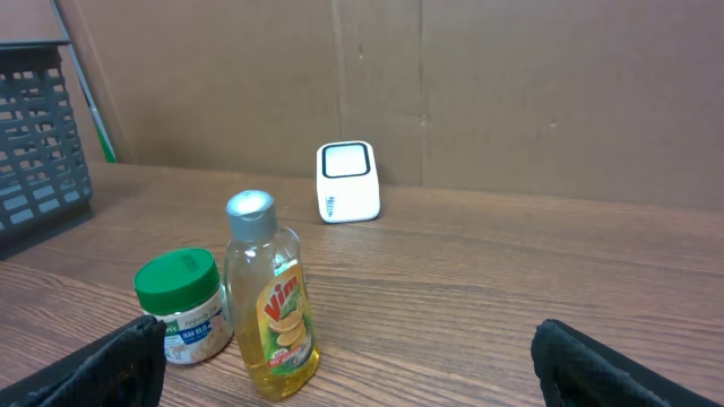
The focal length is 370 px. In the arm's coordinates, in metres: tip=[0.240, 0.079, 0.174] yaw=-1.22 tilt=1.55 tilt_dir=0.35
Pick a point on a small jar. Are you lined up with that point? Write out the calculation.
Small jar: at (179, 289)
Where the gripper would land if lowered vertically: below the picture
Error right in the picture ≈ -0.153 m
Error up in the picture ≈ 0.160 m
Picture right, in the arm's axes = (cos(yaw), sin(yaw)) = (cos(-1.22), sin(-1.22)) = (0.344, -0.939)
Picture up, in the arm's axes = (-sin(yaw), cos(yaw)) = (0.939, 0.344)
Move = error right × picture right + error up × picture up = -0.153 × (0.344, -0.939) + 0.160 × (0.939, 0.344) = (0.098, 0.199) m
New position = tip + move = (0.240, 0.079) + (0.098, 0.199) = (0.338, 0.278) m
Distance to move = √(0.098² + 0.199²) = 0.222 m
Lined up (within 0.02 m)? 0.222 ≥ 0.02, so no
